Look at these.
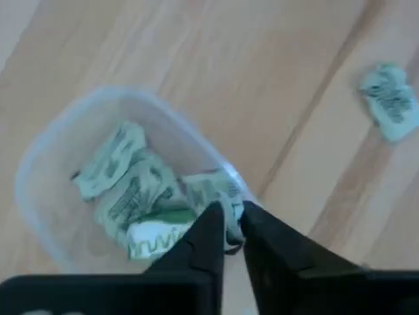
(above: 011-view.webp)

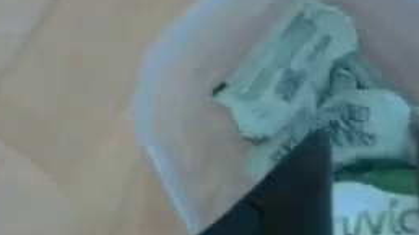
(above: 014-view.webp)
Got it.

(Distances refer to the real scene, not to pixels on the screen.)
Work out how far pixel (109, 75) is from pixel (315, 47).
8.0 centimeters

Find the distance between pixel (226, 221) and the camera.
7.1 centimeters

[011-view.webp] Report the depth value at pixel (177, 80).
18.1 centimeters

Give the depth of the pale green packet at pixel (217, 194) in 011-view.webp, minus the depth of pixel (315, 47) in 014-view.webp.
-2.4 centimeters

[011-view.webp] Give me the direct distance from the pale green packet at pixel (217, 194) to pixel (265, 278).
6.9 centimeters

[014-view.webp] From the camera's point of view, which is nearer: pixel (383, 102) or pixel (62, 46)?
pixel (383, 102)

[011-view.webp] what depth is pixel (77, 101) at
17.6 centimeters

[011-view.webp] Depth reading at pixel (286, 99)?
18.8 centimeters

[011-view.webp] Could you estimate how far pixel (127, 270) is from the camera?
18.2 centimeters

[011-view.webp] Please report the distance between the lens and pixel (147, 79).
17.9 centimeters

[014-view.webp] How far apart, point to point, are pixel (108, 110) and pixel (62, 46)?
3.0 centimeters

